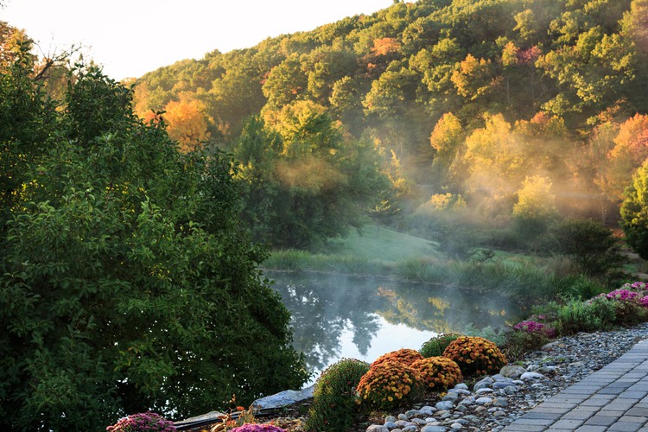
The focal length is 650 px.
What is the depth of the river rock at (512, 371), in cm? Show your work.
Edges: (501, 368), (522, 374)
Physical size ≈ 19.1 cm
Apparent size = √((522 − 501)² + (374 − 368)²) = 22 px
Distance from the camera = focal length × physical size / apparent size = 650 × 19.1 / 22 = 564.3 cm
